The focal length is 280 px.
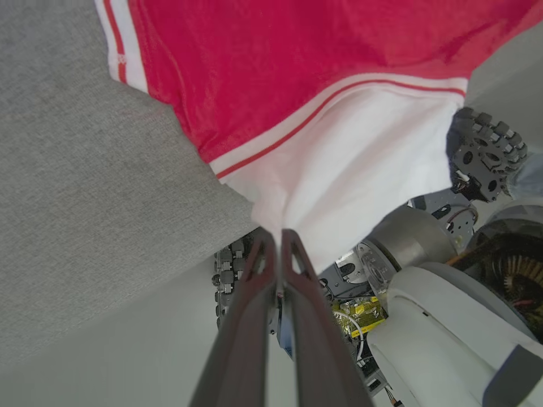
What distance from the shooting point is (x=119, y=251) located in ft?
0.67

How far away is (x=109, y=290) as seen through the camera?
21.4cm

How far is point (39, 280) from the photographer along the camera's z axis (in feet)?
0.63

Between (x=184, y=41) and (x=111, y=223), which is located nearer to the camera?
(x=184, y=41)

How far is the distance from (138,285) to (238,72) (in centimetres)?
17.5

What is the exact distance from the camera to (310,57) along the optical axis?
18.1 centimetres

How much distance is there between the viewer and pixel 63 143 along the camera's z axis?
0.544 feet

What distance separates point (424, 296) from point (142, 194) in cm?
24.4

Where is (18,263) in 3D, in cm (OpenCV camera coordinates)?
(-16.6, 3.9, 18.3)

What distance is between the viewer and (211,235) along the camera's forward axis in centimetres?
22.4

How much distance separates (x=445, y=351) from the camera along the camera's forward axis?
0.22 meters

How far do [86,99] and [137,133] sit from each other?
0.03 m

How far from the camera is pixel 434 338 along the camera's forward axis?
227mm

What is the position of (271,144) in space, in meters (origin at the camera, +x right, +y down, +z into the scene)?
(0.001, -0.038, 0.180)

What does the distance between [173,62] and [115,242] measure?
0.13 metres

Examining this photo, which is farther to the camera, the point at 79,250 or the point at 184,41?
the point at 79,250

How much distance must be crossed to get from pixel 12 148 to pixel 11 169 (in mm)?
12

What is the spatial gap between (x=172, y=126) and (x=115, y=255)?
10.3 cm

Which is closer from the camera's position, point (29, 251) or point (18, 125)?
point (18, 125)

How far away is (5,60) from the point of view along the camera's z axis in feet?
0.48

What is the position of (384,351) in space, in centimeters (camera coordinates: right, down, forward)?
(10.9, 14.2, 25.3)
